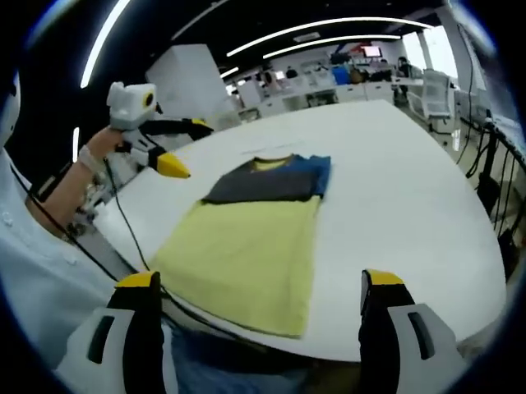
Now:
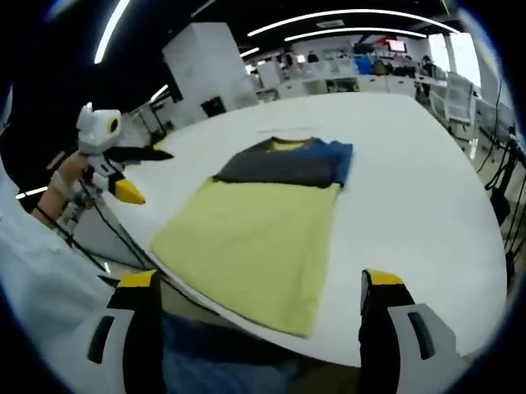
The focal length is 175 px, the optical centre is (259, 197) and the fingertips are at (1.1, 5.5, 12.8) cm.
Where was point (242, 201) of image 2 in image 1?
[230, 221]
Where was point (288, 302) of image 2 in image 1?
[279, 307]
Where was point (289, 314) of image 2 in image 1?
[281, 318]
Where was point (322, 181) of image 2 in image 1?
[303, 195]
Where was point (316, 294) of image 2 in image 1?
[304, 297]
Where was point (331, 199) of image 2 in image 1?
[313, 210]
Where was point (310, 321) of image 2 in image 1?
[302, 323]
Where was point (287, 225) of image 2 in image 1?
[273, 238]
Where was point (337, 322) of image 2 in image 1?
[328, 321]
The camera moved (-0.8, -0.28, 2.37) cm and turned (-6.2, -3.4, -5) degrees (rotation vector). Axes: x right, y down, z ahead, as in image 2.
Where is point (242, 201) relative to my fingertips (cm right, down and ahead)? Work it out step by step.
Same point in image 1: (230, 221)
Lens distortion: small
Without the rotation = (230, 221) rotated by (6.2, 3.4, 5) degrees = (240, 200)
Shift in x = 240 - 242 = -2 px, too small to triangulate
Depth by eye ≈ 35.6 cm
Right of the camera = (x - centre x) · depth / focal length = (242 - 259) · 35.6 / 175 = -3.5 cm
Down from the camera = (y - centre y) · depth / focal length = (201 - 197) · 35.6 / 175 = 0.8 cm
Offset = (right, down, depth) - fingertips = (-3.5, 0.8, 35.6) - (1.1, 5.5, 12.8) = (-4.6, -4.7, 22.8) cm
If I closed now, would that point be between the fingertips? no
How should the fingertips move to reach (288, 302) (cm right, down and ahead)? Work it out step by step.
Same point in image 1: (279, 307)
Lens distortion: too large to triangulate
Depth by eye ≈ 17.8 cm
Right of the camera ≈ 3.4 cm
Down from the camera ≈ 12.4 cm
Offset = (right, down, depth) - fingertips = (3.4, 12.4, 17.8) - (1.1, 5.5, 12.8) = (2.3, 6.9, 5.0) cm
If I closed now, would that point be between the fingertips? no
